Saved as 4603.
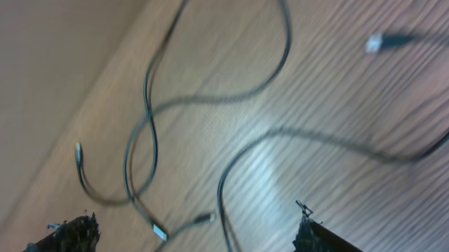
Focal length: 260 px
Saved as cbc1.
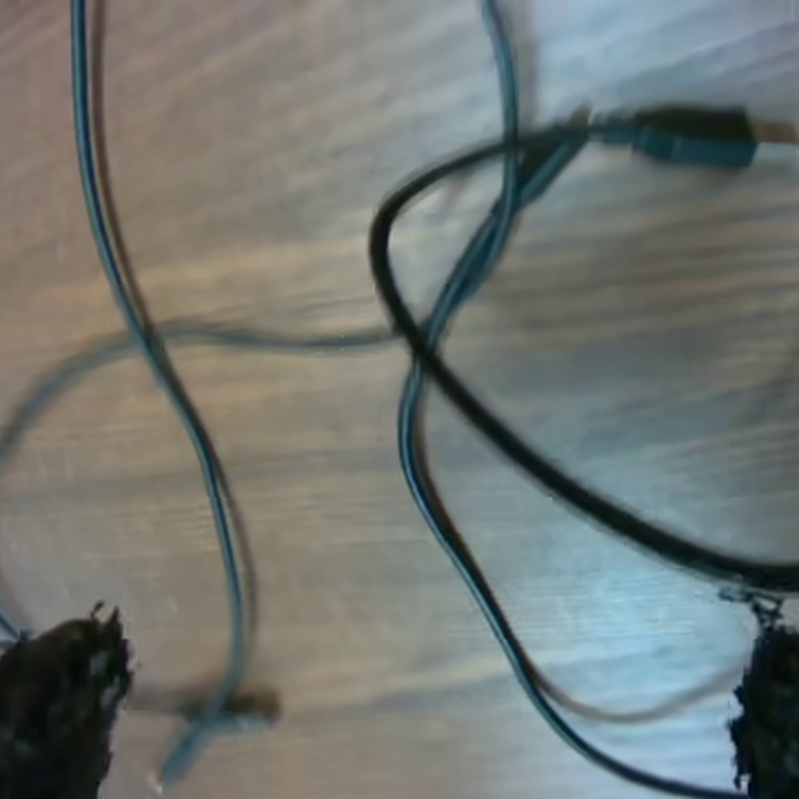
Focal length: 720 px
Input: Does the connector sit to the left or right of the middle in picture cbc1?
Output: Right
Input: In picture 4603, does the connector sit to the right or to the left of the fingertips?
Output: Right
